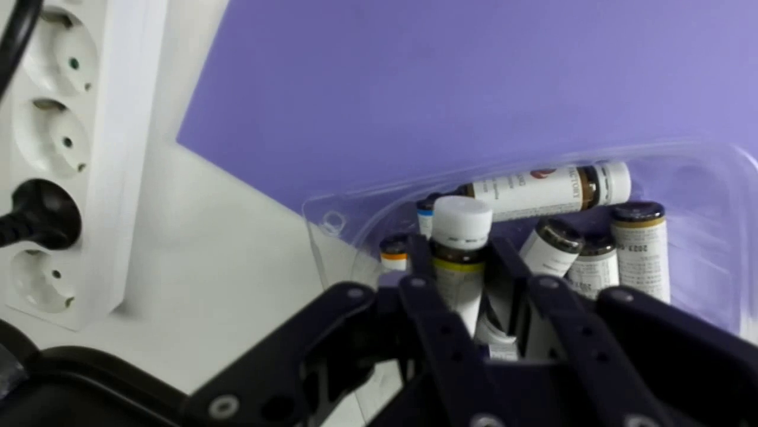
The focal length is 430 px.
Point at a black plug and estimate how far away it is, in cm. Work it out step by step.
Position in the image: (43, 220)
Edge pixels: (39, 245), (42, 180)
Size in pixels = √((42 − 39)² + (245 − 180)²) = 65 px
True size ≈ 3.4 cm
Depth = focal length × true size / size in pixels = 430 × 3.4 / 65 = 22.5 cm
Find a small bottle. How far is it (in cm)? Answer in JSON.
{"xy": [638, 217], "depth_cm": 21.2}
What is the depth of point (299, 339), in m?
0.099
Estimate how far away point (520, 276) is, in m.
0.138
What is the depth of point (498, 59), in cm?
21.6
